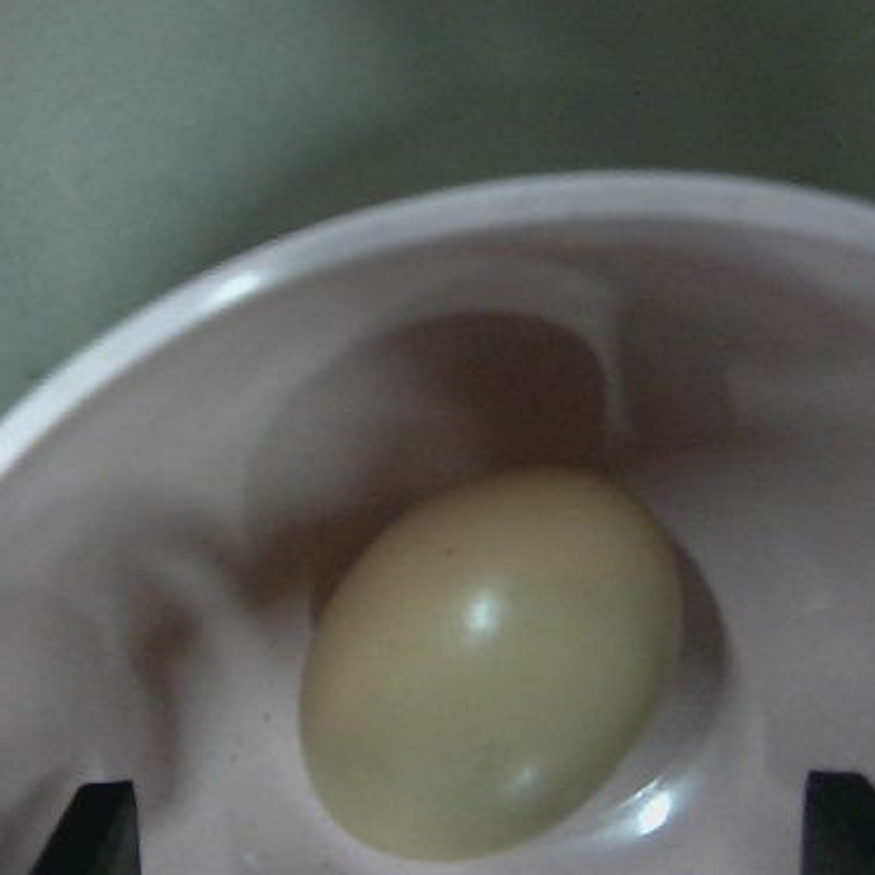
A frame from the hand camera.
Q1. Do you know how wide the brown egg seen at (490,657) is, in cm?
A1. approximately 6 cm

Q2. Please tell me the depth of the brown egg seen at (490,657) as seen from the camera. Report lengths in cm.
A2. approximately 13 cm

